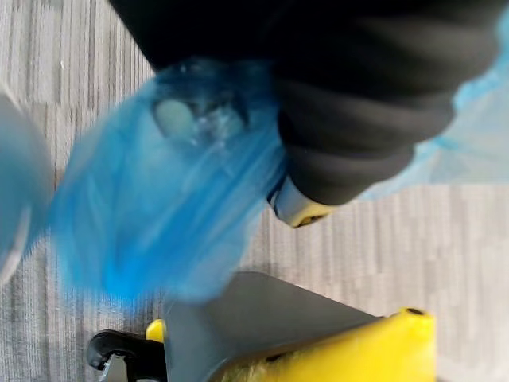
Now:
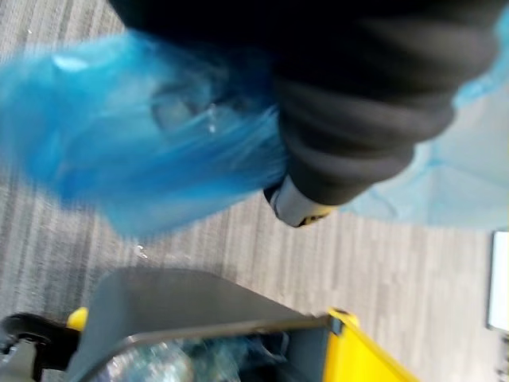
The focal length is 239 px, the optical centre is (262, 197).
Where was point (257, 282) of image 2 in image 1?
[304, 275]
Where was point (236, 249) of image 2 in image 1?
[280, 246]
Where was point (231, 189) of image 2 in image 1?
moved
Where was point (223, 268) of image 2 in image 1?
[270, 266]
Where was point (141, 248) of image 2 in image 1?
hidden
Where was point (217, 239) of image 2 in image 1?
[261, 238]
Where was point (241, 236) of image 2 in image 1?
[283, 233]
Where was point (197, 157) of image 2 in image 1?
moved
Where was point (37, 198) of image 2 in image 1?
hidden
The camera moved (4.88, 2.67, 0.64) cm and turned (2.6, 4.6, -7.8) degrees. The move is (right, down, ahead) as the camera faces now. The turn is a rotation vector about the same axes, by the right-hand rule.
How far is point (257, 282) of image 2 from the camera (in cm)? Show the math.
Same point in image 1: (304, 275)
Lens distortion: small
Without the rotation = (304, 275) rotated by (-2.6, -4.6, 7.8) degrees = (273, 290)
Parallax in x = 273 - 257 = 16 px
Pixels from centre = 273 - 262 = 11 px
Depth = (focal length · move right - pixels from centre · move ahead) / parallax = (239 · 4.88 - 11 · 0.64) / 16 = (1166.32 - 7.04) / 16 = 1159.28 / 16 = 72.5 cm
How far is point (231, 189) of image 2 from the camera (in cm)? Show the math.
Same point in image 1: it moved, so can't triangulate
Depth by eye ≈ 9.1 cm
